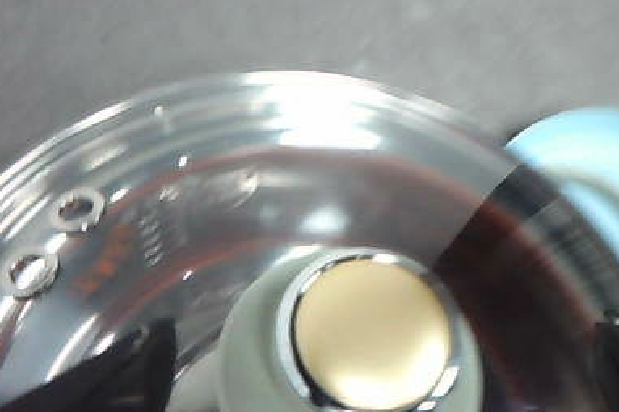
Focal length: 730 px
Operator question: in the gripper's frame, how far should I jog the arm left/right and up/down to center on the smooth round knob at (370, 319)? 0.4 cm to the left and 2.2 cm down
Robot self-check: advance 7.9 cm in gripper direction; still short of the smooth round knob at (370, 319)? Nope
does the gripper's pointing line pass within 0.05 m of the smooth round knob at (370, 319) Yep
